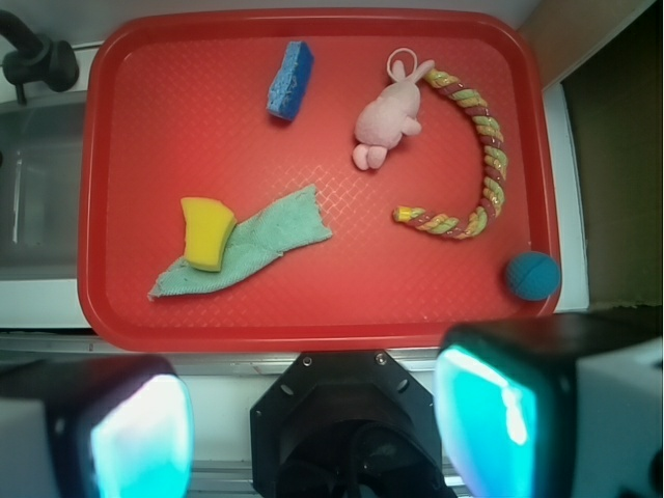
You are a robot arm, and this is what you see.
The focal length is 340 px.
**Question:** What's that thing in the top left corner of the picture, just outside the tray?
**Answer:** It's a dark faucet over a sink.

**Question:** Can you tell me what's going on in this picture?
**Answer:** A robot's gripper hovers over a red tray holding two sponges, a green cloth, a pink plush bunny, a twisted colorful rope and a blue ball, with part of a sink and faucet at the left.

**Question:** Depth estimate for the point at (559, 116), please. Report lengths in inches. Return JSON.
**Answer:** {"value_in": 12.2}

